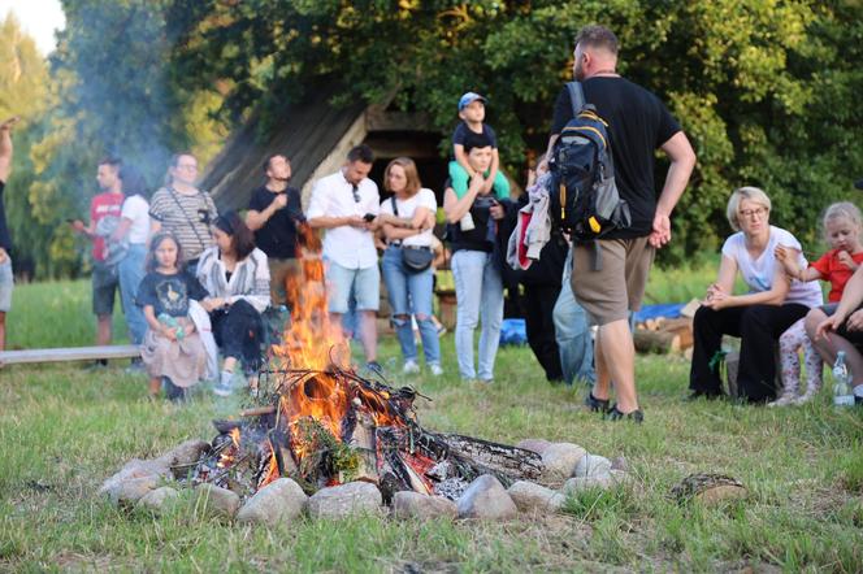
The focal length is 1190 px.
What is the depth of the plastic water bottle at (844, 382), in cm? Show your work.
Endpoints: (842, 351), (844, 406)
Actual size ~ 38.1 cm
Size in pixels = sqrt((844 - 842)**2 + (406 - 351)**2) = 55 px
Distance from the camera = focal length * actual size / size in pixels = 1190 * 38.1 / 55 = 824.3 cm
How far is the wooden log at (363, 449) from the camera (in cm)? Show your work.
Endpoints: (362, 413), (366, 481)
Actual size ~ 32.6 cm
Size in pixels = sqrt((366 - 362)**2 + (481 - 413)**2) = 68 px
Distance from the camera = focal length * actual size / size in pixels = 1190 * 32.6 / 68 = 570.5 cm
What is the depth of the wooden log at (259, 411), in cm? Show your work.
Endpoints: (240, 413), (275, 409)
Actual size ~ 18.0 cm
Size in pixels = sqrt((275 - 240)**2 + (413 - 409)**2) = 35 px
Distance from the camera = focal length * actual size / size in pixels = 1190 * 18.0 / 35 = 612.0 cm
